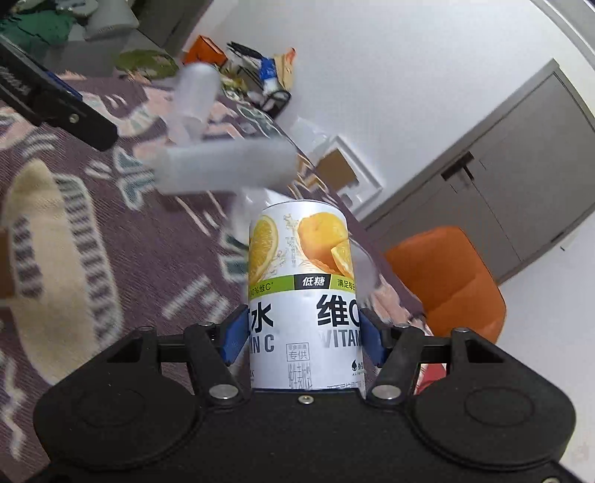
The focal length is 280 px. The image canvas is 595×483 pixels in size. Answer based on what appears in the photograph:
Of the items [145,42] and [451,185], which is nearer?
[451,185]

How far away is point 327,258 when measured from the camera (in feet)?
0.416

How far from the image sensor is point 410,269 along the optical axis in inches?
28.59

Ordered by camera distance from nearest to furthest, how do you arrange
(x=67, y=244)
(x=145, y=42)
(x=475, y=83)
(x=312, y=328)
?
(x=312, y=328) → (x=67, y=244) → (x=475, y=83) → (x=145, y=42)

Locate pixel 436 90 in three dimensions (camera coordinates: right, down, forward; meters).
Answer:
(0.783, -0.932, 1.332)

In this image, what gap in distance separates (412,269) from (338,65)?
1.546 metres

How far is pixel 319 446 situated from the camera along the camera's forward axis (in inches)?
1.61

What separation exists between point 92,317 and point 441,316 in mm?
839

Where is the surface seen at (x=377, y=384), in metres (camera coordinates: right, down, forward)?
(0.018, 0.034, 0.060)

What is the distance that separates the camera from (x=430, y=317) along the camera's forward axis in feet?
2.506

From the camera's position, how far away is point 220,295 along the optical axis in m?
0.263

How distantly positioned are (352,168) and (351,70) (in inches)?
26.76

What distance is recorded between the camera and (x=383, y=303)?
0.454m

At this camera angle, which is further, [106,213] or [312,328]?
[106,213]

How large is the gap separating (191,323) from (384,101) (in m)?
1.722

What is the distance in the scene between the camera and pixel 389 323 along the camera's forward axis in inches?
17.08

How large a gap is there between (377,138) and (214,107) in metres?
1.368

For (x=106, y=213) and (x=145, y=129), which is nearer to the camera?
(x=106, y=213)

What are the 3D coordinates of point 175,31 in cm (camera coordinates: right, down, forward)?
(-127.4, -210.9, 186.7)

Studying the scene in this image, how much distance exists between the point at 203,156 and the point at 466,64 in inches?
67.39

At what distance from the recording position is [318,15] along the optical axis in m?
1.490

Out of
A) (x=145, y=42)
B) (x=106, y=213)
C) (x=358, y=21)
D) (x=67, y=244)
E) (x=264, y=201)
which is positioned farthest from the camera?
(x=145, y=42)

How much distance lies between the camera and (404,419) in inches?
1.83
